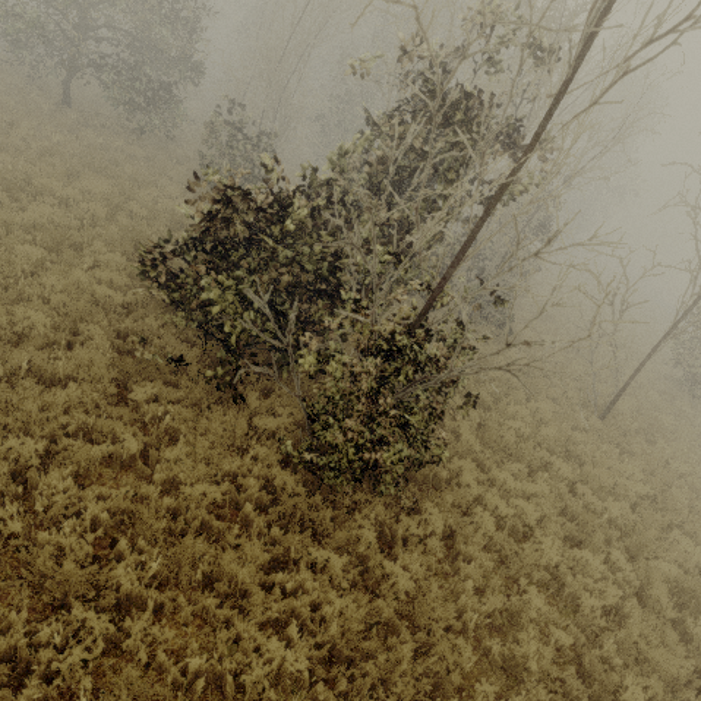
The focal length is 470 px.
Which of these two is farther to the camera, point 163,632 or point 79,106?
point 79,106

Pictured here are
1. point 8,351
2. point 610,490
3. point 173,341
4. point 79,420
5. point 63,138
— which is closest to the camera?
point 79,420

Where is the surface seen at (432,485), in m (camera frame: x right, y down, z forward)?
(1.51, 2.48, 8.55)

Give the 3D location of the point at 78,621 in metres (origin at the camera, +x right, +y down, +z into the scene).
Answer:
(-2.62, 2.61, 4.49)

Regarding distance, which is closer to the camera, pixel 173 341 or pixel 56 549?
pixel 56 549

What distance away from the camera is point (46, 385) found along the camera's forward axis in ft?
23.4

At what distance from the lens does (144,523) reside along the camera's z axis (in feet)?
18.2

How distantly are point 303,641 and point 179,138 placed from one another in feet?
79.1

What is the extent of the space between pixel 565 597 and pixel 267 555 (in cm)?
485

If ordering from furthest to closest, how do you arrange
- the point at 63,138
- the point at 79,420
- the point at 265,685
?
1. the point at 63,138
2. the point at 79,420
3. the point at 265,685

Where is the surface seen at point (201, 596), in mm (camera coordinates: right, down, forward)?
(-1661, 2746, 5189)

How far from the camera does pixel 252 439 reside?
736 cm

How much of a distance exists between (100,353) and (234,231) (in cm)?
291

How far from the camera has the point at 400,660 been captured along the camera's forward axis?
16.3 feet

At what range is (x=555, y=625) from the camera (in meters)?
6.36

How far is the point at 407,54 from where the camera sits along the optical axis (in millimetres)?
7156

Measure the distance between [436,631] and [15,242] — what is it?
10.3 m

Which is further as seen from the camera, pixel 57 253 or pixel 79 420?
pixel 57 253

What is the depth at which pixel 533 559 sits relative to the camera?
7.03m

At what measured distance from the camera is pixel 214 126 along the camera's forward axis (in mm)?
17305

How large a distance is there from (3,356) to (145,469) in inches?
110

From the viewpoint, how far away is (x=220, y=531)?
6032 millimetres

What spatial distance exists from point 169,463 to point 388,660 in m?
3.71
